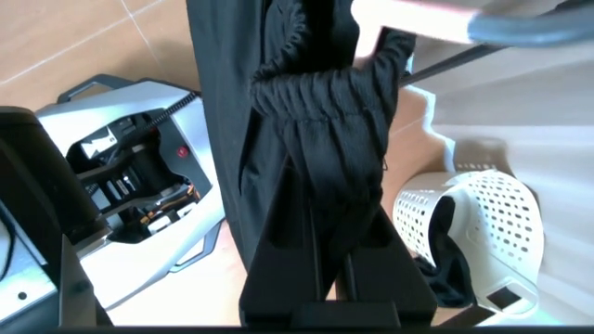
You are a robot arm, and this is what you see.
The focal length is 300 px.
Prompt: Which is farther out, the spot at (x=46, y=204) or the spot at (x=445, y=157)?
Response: the spot at (x=445, y=157)

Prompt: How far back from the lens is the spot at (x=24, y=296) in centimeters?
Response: approximately 24.3 cm

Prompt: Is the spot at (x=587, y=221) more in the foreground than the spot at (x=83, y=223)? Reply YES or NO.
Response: NO

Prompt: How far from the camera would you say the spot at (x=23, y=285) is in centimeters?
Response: approximately 24.2 cm

